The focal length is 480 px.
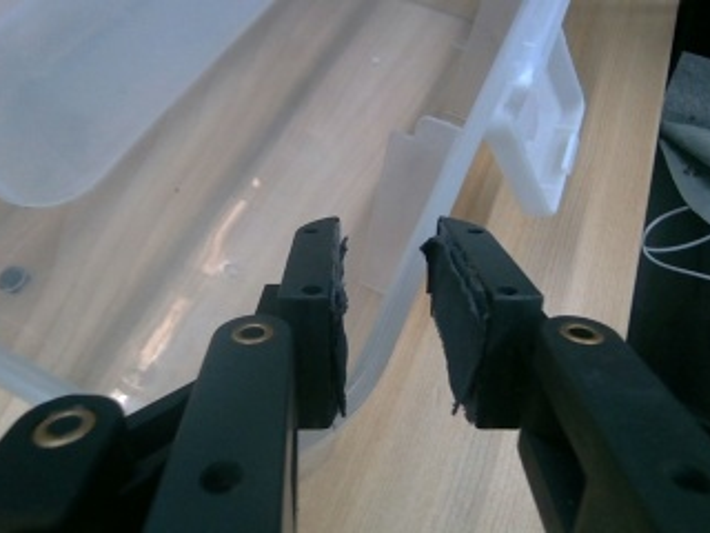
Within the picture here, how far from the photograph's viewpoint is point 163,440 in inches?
2.69

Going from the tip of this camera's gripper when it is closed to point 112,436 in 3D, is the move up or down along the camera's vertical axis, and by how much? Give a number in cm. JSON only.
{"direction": "down", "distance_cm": 1.9}

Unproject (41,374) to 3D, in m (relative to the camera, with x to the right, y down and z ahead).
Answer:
(-0.120, 0.041, 0.183)

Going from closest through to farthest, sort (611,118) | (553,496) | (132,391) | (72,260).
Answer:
(553,496) → (132,391) → (72,260) → (611,118)

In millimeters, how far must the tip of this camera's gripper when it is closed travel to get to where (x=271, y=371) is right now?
51

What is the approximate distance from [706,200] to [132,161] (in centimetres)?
33.6

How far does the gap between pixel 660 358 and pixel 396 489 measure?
0.161 m

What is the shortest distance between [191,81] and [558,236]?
0.213 meters

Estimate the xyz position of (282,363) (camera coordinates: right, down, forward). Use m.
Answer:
(-0.010, 0.014, 0.069)

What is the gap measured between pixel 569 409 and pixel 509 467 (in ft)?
0.443

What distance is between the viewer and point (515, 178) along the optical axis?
0.546 feet

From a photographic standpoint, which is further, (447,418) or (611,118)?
(611,118)

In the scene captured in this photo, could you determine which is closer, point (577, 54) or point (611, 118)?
point (611, 118)

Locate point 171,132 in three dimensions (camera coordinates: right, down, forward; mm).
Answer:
(-95, -70, 249)

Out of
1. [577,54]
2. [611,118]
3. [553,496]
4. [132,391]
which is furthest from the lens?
[577,54]

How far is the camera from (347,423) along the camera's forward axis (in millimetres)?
184

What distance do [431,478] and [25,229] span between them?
20.4 centimetres

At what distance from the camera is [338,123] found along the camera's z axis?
0.261m

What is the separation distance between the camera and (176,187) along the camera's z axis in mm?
232

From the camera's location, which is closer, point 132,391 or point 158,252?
point 132,391

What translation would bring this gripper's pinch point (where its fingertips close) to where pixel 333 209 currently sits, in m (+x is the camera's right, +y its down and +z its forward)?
(-0.020, -0.029, 0.121)

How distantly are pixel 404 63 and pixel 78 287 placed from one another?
21.6 centimetres

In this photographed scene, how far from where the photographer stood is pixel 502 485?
0.178 m

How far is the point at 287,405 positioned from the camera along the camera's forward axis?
61mm

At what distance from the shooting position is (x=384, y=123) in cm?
26.4

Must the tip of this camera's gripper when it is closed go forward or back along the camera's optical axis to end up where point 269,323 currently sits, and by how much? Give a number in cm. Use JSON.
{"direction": "back", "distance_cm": 3.4}

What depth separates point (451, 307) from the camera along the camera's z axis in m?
0.095
